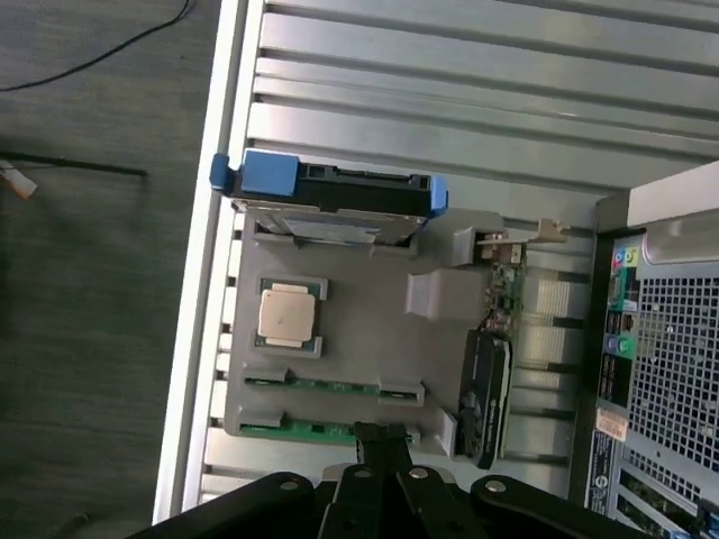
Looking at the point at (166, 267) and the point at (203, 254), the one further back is the point at (166, 267).
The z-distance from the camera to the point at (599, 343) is 37 cm.
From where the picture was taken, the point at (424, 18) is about 39 cm away.
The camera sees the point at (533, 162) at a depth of 39 cm.
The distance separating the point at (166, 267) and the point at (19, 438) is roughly 61 cm.
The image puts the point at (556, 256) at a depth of 38 cm.
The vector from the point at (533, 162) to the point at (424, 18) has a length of 16 cm.
